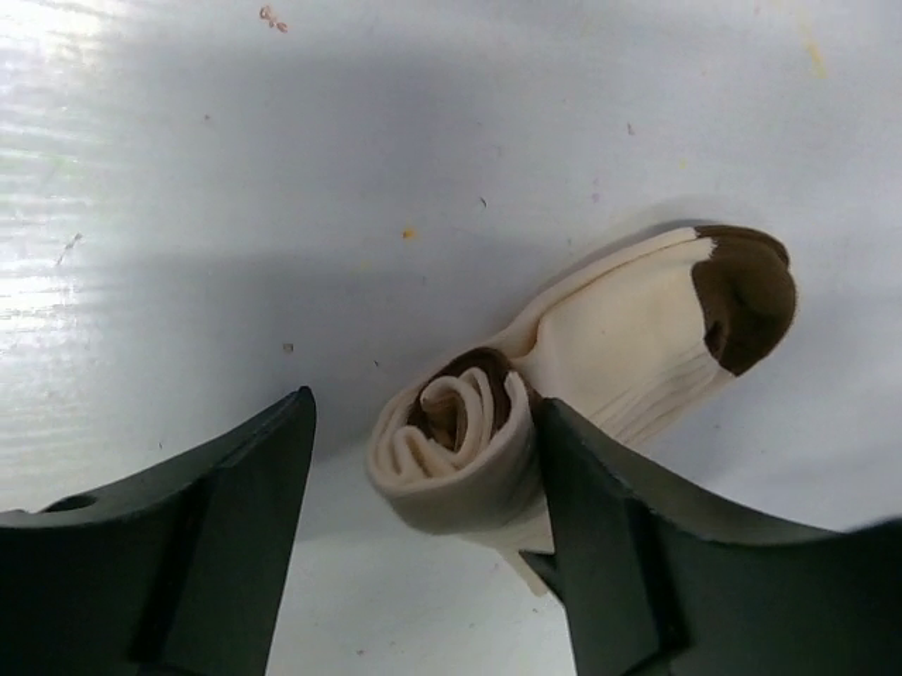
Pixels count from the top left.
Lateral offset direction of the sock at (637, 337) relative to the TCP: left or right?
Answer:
My answer: right.
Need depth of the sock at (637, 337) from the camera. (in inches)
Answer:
About 6.9 in.
